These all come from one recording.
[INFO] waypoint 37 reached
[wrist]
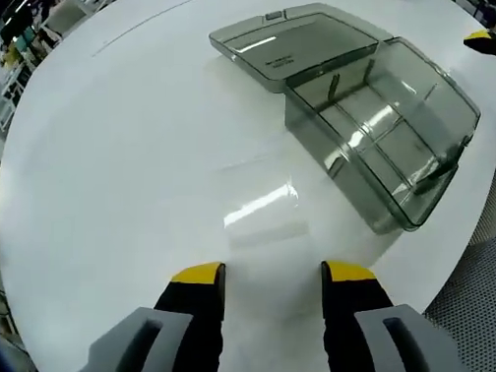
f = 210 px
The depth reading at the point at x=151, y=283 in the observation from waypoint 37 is 13.0 centimetres.
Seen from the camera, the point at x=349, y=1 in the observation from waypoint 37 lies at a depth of 23.8 centimetres.
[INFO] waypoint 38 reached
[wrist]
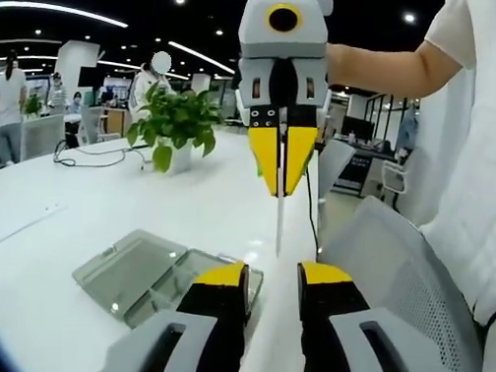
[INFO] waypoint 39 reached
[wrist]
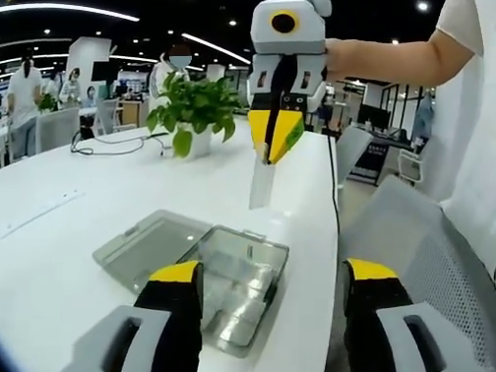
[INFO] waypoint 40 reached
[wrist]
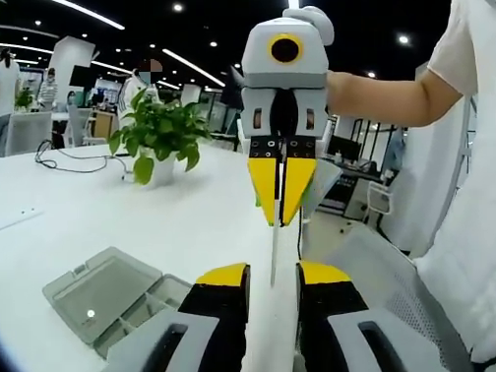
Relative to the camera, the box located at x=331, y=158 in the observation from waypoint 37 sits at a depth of 12.0 centimetres.
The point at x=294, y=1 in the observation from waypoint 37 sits 24.0 centimetres from the camera.
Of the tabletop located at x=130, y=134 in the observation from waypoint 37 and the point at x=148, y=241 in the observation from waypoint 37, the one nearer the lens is the point at x=148, y=241 in the observation from waypoint 37.
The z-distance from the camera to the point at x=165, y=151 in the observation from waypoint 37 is 16.2 centimetres.
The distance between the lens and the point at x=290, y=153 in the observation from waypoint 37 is 14.9 centimetres.
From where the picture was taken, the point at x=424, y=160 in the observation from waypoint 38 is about 172.9 centimetres away.
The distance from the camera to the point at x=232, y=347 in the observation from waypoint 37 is 11.0 centimetres.
